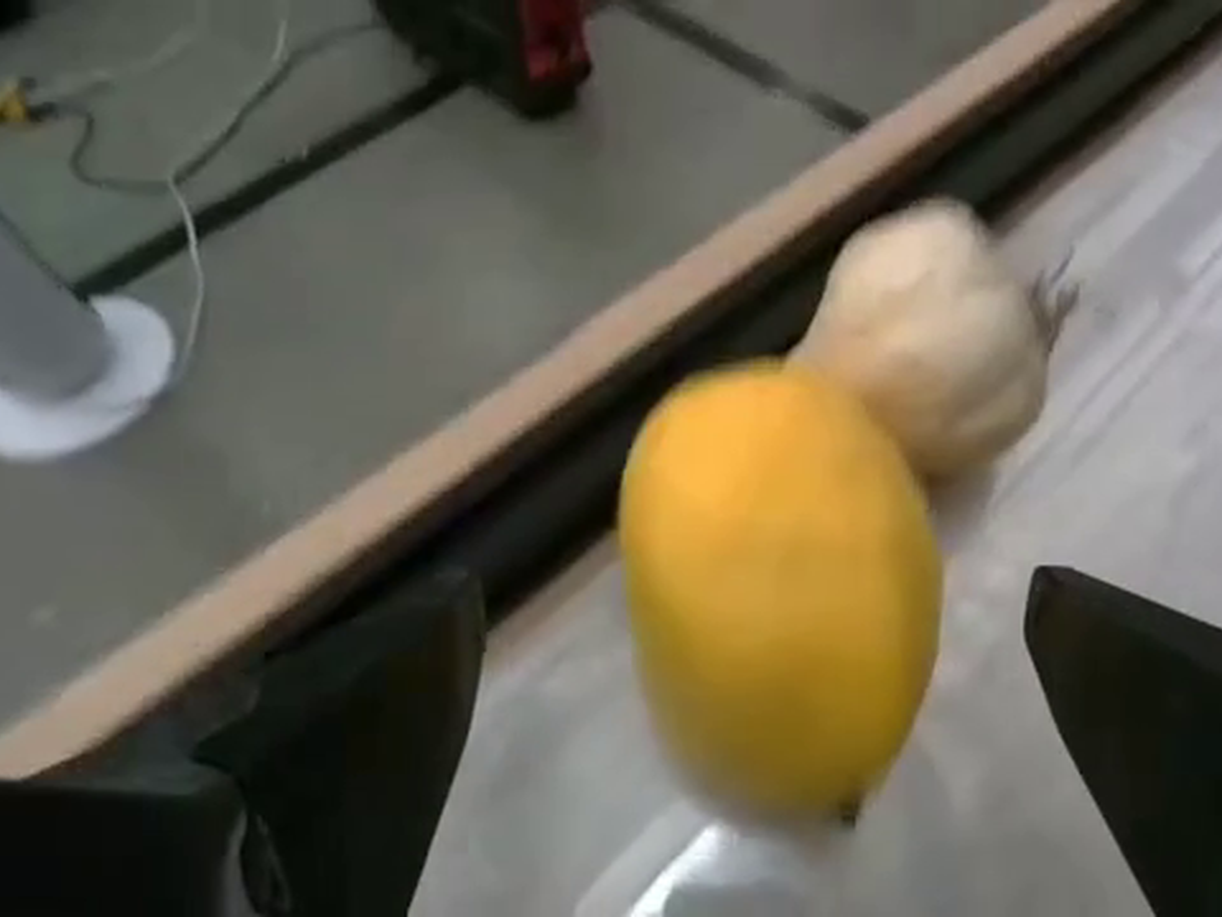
### Kindly provide the distance between the whitish bulb at pixel <935, 329> and the yellow fruit at pixel <782, 561>. (Unit: centimeters) Round it. Reply in plain English.
Around 5 centimeters.

### Looking at this picture, how long is the yellow fruit at pixel <782, 561>? (Unit: centimeters) Round it. Reply in plain English.
Approximately 6 centimeters.

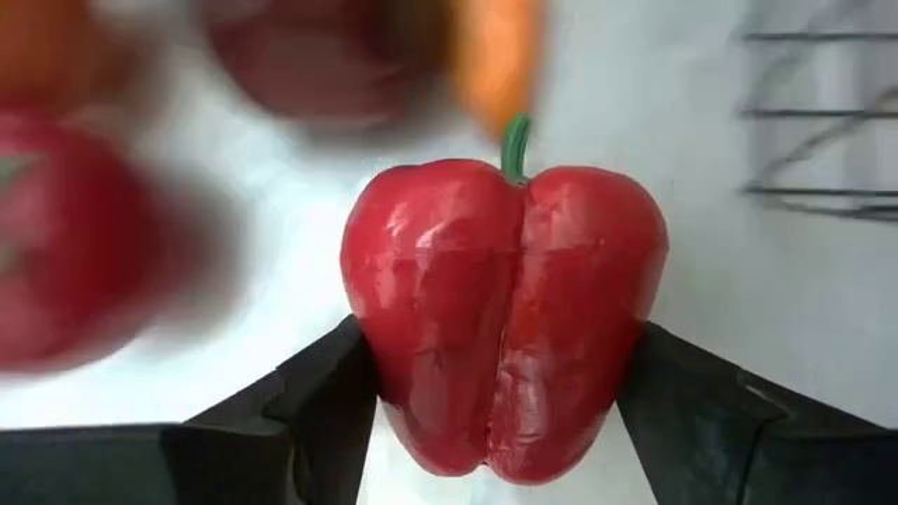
### Kindly provide the distance between the red pepper at pixel <503, 265> and the bumpy orange-red tomato at pixel <63, 56>. (Unit: centimeters) Round it. Reply in plain English.
Around 14 centimeters.

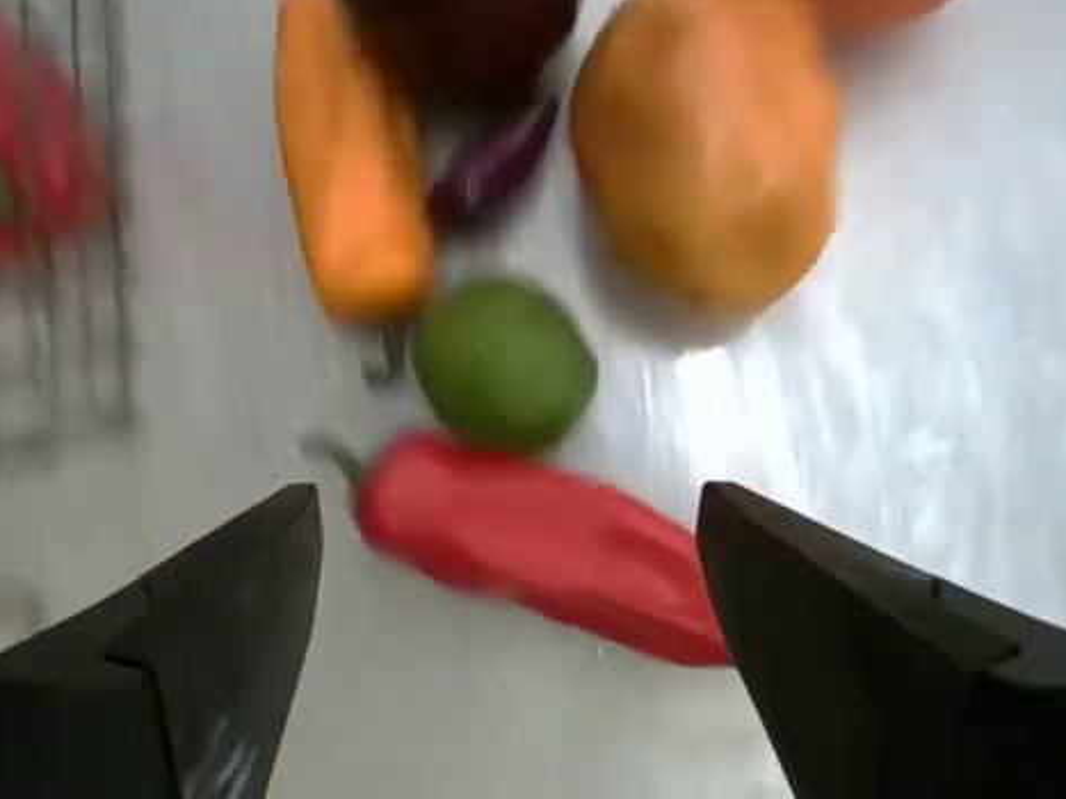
### Kindly provide the distance between the carrot at pixel <345, 117> and the green fruit at pixel <503, 352>. (Unit: centimeters) Round it. Reply in plain English.
Around 9 centimeters.

